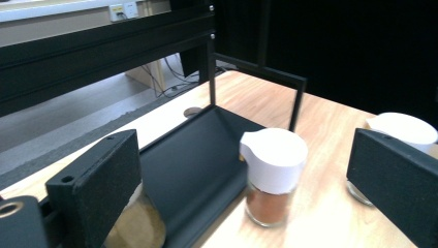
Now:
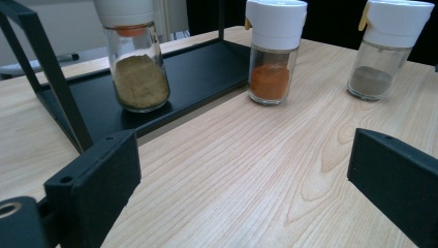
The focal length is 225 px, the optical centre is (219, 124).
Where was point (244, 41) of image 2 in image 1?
[237, 101]
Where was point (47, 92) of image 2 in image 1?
hidden
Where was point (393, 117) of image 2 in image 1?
[399, 234]
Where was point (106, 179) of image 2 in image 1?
on the gripper
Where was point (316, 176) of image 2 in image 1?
out of view
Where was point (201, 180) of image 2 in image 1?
out of view
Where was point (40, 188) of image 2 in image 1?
out of view
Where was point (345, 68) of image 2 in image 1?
[343, 144]
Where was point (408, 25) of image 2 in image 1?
hidden
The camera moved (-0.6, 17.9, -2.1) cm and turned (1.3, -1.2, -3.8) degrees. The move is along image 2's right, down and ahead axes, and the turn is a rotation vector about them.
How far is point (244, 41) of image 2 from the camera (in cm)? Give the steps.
Same point in image 1: (237, 101)
Lens distortion: small
Without the rotation = (237, 101) rotated by (-1.3, 1.2, 3.8) degrees = (243, 108)
Disparity in y = 108 − 41 = 67 px
Pixels from centre = 108 − 124 = -16 px
Depth = (focal length × move down − pixels from centre × move ahead) / disparity = (225 × 17.9 − (-16) × (-2.1)) / 67 = (4027.5 − 33.6) / 67 = 3993.9 / 67 = 59.6 cm
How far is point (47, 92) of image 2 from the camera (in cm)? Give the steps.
Same point in image 1: hidden, so can't triangulate
Depth ≈ 33.5 cm
